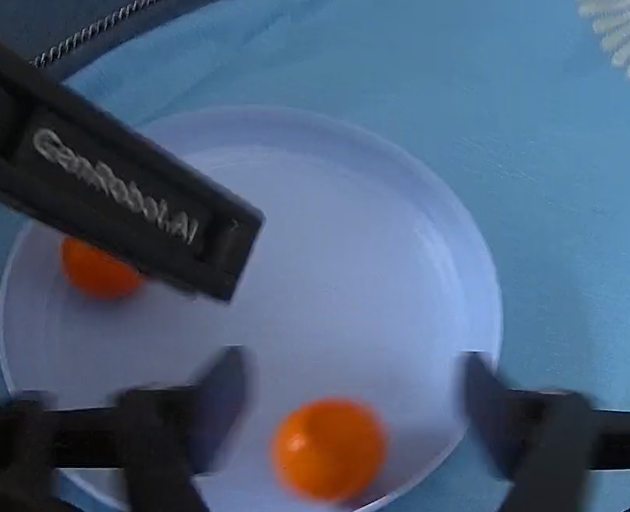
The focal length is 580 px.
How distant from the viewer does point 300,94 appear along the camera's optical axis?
32.5 centimetres

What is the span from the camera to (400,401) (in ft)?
0.670

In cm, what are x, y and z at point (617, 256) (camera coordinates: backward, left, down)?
(-26.2, -14.8, 0.2)

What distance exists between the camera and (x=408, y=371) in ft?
0.696

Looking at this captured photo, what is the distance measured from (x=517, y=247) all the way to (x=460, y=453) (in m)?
0.107

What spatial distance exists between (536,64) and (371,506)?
0.300 meters

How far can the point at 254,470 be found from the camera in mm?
188

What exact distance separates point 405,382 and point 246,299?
0.230ft

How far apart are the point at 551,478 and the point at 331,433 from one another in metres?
0.111

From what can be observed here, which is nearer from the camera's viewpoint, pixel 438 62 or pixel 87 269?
pixel 87 269

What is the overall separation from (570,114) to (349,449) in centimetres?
25.3

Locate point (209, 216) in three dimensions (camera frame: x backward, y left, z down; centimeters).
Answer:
(-11.6, 2.1, -0.8)

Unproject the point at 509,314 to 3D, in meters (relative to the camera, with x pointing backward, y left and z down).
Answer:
(-0.240, -0.082, 0.026)

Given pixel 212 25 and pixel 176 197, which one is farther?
pixel 212 25

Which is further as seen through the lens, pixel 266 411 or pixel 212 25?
pixel 212 25

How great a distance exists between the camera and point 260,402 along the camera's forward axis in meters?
0.206

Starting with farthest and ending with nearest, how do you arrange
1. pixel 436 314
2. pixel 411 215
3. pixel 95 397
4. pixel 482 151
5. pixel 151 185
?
pixel 482 151 → pixel 411 215 → pixel 436 314 → pixel 95 397 → pixel 151 185

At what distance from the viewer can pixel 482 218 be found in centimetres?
27.3

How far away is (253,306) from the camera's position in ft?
0.758

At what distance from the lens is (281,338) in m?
0.222

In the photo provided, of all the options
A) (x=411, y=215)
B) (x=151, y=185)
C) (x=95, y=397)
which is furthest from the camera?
(x=411, y=215)

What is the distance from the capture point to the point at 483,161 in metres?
0.296
